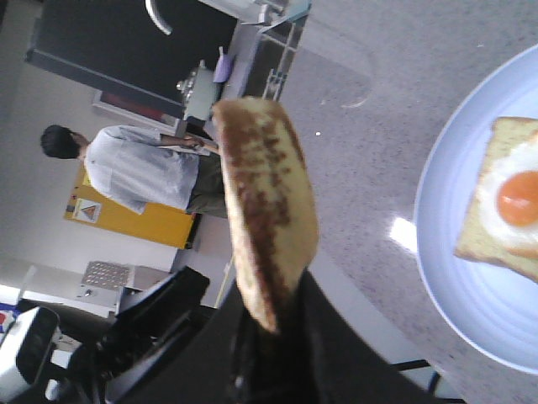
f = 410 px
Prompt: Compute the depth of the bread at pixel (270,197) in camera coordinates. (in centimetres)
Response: About 9.1 cm

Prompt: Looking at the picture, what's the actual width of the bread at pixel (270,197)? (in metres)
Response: About 0.020 m

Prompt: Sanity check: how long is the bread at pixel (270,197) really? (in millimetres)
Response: About 52 mm

